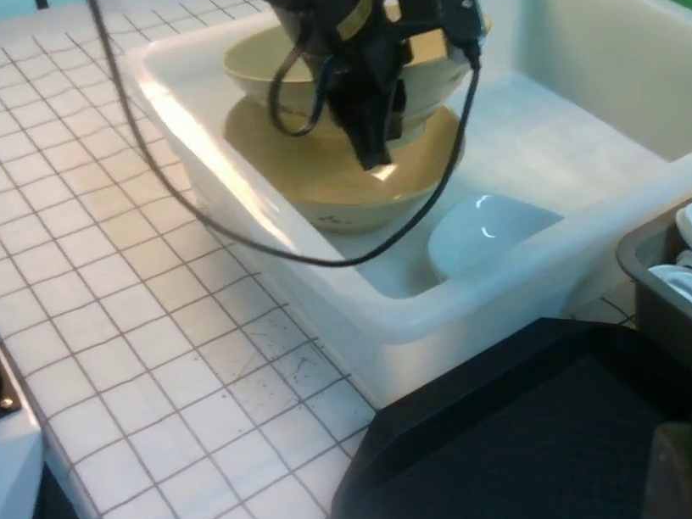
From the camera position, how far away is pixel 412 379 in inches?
21.02

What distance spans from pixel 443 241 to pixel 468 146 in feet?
0.548

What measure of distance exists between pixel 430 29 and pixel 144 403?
0.340 m

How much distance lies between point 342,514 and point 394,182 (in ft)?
0.934

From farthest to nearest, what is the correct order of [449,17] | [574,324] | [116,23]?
[116,23], [574,324], [449,17]

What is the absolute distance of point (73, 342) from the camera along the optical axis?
62.6 cm

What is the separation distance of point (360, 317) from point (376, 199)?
0.200 meters

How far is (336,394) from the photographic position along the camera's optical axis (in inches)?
22.85

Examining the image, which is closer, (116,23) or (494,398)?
(494,398)

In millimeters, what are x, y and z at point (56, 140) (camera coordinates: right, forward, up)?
(-295, 820, 122)

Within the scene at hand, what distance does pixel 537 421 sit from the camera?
54.5 centimetres

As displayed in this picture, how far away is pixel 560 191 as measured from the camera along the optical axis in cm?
74.0

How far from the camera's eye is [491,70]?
87.8 cm

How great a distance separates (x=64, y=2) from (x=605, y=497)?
0.902 m

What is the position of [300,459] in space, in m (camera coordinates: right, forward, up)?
(-0.032, 0.544, -0.141)

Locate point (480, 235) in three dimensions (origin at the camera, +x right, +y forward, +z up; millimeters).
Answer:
(121, 685, 22)

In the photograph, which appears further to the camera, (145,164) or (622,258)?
(145,164)

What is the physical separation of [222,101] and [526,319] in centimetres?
34.2

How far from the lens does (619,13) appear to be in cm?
74.4

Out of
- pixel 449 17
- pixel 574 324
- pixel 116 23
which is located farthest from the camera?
pixel 116 23

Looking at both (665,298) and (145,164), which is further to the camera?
(145,164)

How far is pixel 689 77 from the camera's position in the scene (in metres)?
0.703

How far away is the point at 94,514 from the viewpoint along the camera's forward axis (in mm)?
521
